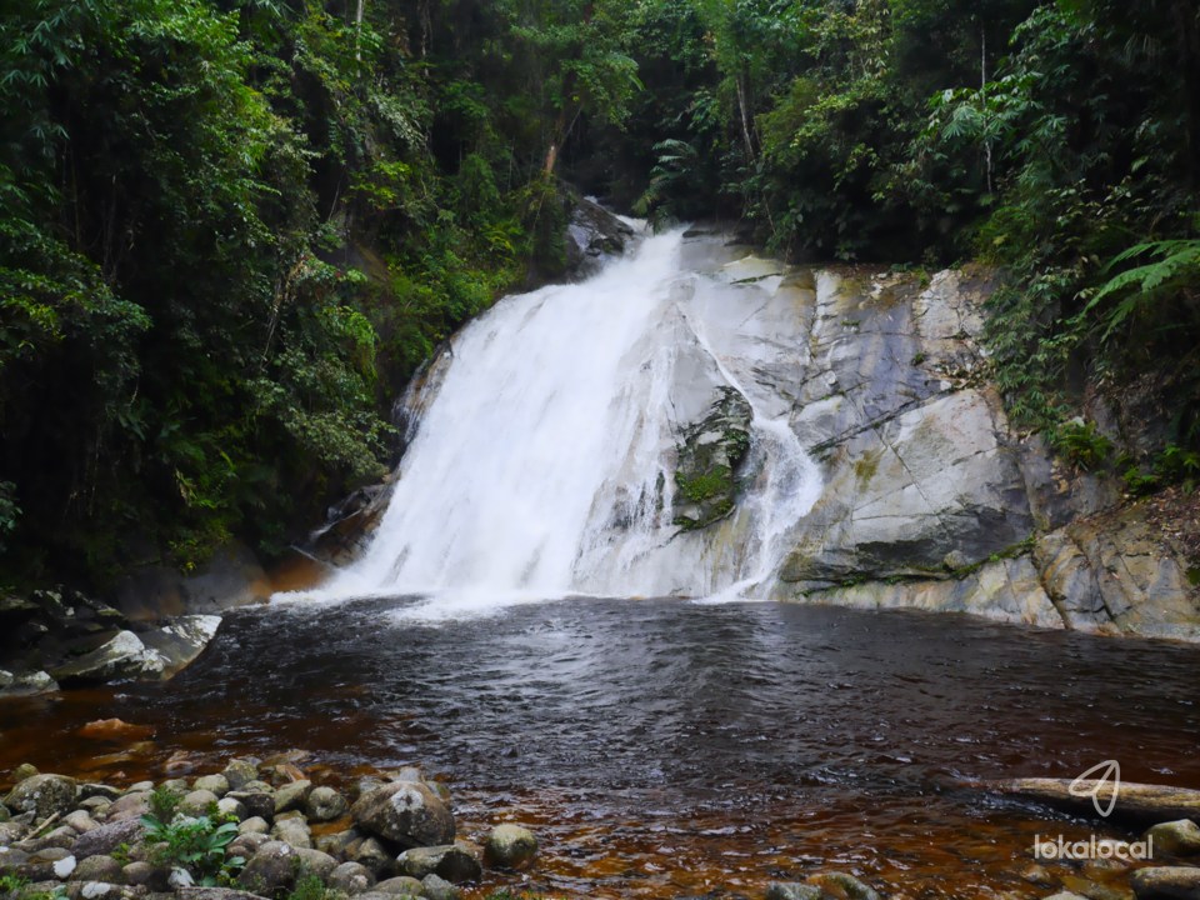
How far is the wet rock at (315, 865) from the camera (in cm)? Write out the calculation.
Endpoints: (297, 852), (338, 863)
Physical span ≈ 20.0 cm
Span in the image = √((338 - 297)² + (863 - 852)²) = 42 px
Focal length ≈ 730 px
Depth = focal length · physical span / span in the image = 730 · 20.0 / 42 = 347.6 cm
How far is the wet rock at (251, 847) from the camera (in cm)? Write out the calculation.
Endpoints: (227, 852), (269, 836)
Physical span ≈ 21.5 cm
Span in the image = √((269 - 227)² + (852 - 836)²) = 45 px
Depth = focal length · physical span / span in the image = 730 · 21.5 / 45 = 348.8 cm
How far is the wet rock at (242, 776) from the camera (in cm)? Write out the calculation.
Endpoints: (222, 774), (258, 774)
Physical span ≈ 22.5 cm
Span in the image = 258 - 222 = 36 px
Depth = focal length · physical span / span in the image = 730 · 22.5 / 36 = 456.2 cm
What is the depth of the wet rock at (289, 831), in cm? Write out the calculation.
Endpoints: (270, 831), (311, 831)
Physical span ≈ 20.8 cm
Span in the image = 311 - 270 = 41 px
Depth = focal length · physical span / span in the image = 730 · 20.8 / 41 = 370.3 cm
